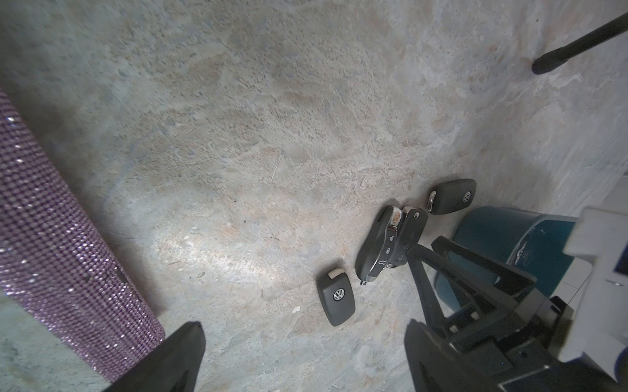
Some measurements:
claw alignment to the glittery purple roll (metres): left 0.111, then up 0.016
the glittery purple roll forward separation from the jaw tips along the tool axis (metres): 0.014
